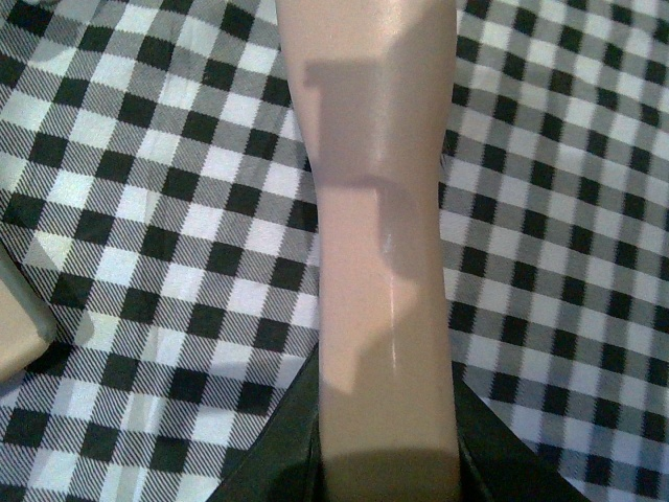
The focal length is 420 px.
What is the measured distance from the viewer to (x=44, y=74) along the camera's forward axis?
126 millimetres

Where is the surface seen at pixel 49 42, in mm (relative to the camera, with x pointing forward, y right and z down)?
(128, -88, -66)

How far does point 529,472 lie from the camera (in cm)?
6.2

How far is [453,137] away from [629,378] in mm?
107

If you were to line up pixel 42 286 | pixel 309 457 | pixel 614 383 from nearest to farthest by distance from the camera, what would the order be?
pixel 309 457 < pixel 42 286 < pixel 614 383

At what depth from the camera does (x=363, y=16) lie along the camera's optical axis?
78 mm

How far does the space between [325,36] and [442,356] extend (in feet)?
0.21

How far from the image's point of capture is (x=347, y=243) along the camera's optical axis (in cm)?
7.4

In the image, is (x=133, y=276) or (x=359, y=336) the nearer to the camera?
(x=359, y=336)

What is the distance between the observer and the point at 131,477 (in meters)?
0.12

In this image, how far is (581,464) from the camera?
0.458 ft

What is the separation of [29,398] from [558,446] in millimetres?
164

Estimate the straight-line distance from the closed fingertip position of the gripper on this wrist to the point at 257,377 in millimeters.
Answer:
42

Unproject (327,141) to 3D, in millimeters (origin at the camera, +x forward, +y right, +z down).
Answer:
(79, -1, -22)

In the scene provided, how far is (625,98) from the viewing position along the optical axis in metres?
0.16

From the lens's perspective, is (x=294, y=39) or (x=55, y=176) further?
(x=55, y=176)

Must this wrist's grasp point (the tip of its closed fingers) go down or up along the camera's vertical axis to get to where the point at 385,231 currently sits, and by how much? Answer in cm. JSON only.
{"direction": "up", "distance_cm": 2.7}

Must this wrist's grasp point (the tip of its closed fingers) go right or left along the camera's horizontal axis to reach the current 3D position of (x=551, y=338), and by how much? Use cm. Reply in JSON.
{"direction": "right", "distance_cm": 6.7}

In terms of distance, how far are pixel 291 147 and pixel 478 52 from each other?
81 millimetres

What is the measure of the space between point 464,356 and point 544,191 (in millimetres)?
67

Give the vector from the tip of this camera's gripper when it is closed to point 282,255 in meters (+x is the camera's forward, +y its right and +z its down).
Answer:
(0.030, -0.024, -0.023)

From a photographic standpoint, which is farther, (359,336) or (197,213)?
(197,213)

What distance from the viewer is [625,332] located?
150mm

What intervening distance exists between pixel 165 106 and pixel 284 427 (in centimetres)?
10.7

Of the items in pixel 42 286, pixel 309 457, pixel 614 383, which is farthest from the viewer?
pixel 614 383

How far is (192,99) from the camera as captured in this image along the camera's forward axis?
0.13 m

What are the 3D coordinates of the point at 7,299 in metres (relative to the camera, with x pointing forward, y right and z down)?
(0.112, -0.089, 0.012)
